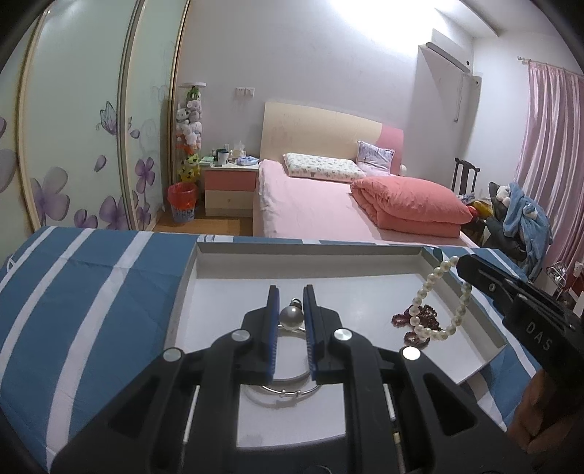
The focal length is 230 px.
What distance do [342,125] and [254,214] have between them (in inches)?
49.31

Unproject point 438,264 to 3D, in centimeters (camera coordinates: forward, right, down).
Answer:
(27.7, 21.6, 3.9)

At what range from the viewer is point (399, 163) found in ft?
7.066

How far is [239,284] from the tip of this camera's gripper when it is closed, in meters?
0.126

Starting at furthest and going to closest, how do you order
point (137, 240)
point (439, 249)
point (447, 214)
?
point (447, 214) > point (439, 249) > point (137, 240)

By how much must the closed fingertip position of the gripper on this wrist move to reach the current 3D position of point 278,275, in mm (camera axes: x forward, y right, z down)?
(131, -15, 9)

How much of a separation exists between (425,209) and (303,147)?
4.293 feet

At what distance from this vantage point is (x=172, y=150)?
1.782 meters

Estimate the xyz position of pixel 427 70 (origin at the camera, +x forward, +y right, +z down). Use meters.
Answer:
(1.689, 1.589, -1.948)

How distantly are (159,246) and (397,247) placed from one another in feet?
1.121

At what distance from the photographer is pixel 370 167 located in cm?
197.9

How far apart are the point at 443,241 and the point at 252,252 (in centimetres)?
132.2

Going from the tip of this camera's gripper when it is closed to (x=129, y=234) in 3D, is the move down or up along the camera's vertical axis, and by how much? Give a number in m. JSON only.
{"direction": "up", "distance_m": 0.039}

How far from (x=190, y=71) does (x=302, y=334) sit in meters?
2.276

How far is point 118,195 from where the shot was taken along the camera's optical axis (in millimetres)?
1080

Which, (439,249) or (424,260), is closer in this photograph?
(424,260)

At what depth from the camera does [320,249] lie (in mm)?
277

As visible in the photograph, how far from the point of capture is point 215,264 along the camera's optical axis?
249 mm

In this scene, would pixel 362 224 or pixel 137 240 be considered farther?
pixel 362 224

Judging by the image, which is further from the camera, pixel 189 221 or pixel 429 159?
pixel 429 159

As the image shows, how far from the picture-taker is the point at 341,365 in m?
0.066

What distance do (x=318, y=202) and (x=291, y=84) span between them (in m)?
1.278

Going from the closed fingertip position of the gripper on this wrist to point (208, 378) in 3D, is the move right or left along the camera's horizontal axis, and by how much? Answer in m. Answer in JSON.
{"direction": "left", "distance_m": 0.024}

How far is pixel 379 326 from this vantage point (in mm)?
212

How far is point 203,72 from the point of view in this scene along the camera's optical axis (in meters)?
1.519

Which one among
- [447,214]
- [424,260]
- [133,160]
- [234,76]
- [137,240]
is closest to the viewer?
[137,240]

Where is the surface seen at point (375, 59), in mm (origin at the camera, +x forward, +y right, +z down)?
(1630, 867, -1829)
